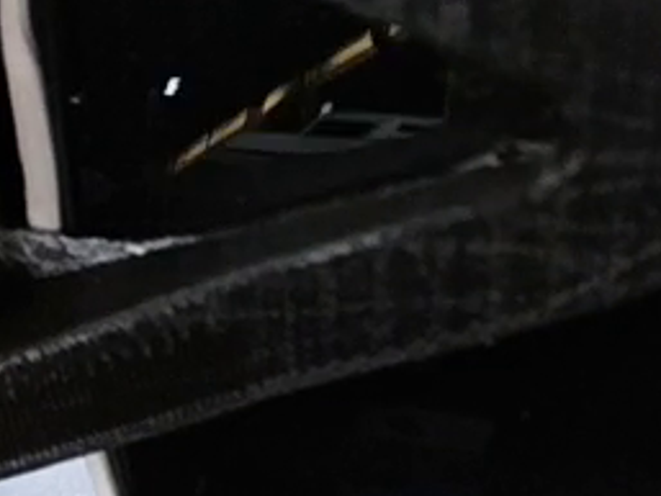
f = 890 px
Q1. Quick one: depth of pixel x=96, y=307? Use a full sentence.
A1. The scene depth at pixel x=96, y=307 is 6.0 centimetres.

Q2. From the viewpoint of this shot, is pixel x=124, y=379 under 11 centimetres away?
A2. Yes.

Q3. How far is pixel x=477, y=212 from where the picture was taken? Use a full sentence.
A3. The depth of pixel x=477, y=212 is 5.3 centimetres.

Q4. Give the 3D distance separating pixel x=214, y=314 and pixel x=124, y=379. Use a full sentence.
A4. The distance from pixel x=214, y=314 to pixel x=124, y=379 is 0.8 centimetres.

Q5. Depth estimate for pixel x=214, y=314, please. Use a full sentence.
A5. Seen from the camera, pixel x=214, y=314 lies at a depth of 5.8 centimetres.

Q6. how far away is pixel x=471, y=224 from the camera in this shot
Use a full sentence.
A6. In camera coordinates, pixel x=471, y=224 has a depth of 5.4 centimetres.

